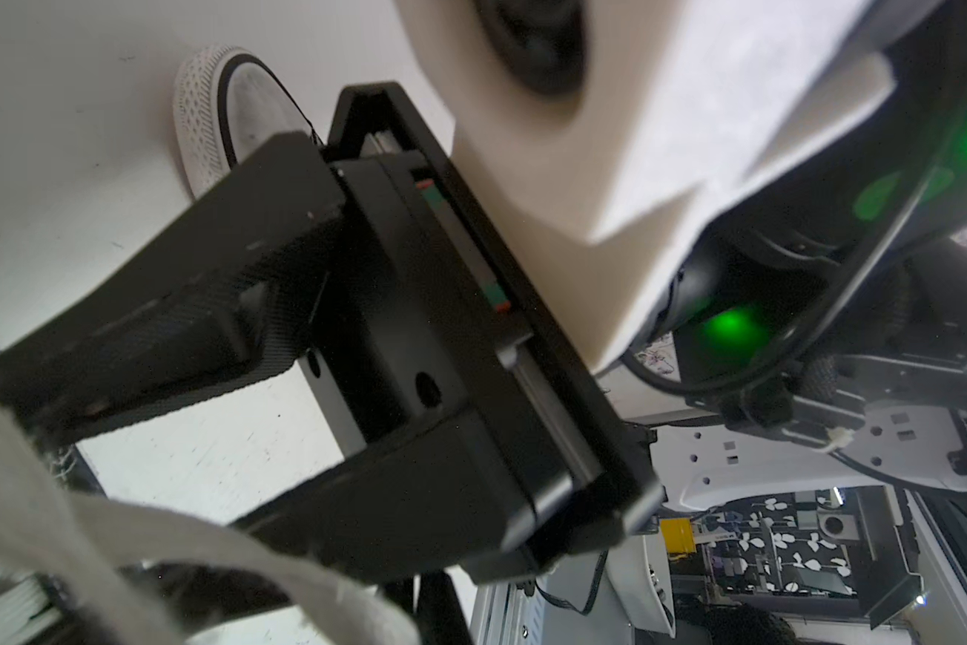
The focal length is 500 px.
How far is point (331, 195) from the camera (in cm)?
9.2
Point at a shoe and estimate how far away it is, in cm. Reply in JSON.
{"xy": [235, 105], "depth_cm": 21.7}
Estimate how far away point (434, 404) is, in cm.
9.2
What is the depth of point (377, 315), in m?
0.097
